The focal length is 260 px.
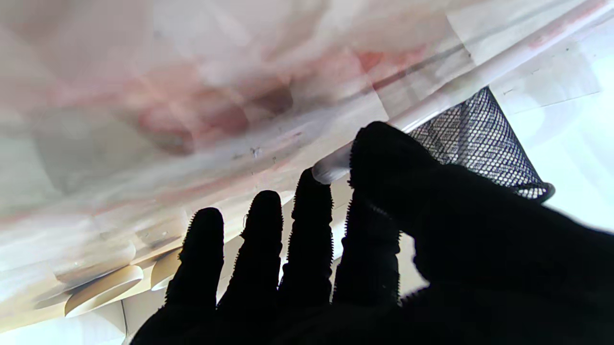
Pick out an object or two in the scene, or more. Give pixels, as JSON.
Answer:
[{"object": "black mesh holder", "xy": [479, 139]}, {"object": "white makeup brush", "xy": [455, 93]}]

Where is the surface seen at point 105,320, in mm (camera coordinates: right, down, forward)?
(-424, 329, 569)

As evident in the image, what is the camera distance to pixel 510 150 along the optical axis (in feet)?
0.683

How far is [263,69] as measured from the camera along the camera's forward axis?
0.069 m

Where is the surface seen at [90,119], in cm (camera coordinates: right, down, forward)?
(-4.7, -1.2, 5.9)

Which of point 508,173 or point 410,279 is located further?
point 410,279

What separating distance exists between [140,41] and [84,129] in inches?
1.24

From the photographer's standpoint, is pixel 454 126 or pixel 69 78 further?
pixel 454 126

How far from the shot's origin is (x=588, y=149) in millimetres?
479

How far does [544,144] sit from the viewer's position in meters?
0.497

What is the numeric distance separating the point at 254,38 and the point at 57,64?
0.114 feet

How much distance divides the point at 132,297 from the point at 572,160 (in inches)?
36.70

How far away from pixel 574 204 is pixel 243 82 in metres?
0.650

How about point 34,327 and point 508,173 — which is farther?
point 34,327

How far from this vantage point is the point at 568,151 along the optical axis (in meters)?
0.485

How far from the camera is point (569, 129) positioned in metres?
0.495

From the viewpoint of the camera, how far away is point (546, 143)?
1.629ft

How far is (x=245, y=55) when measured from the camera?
0.197 ft
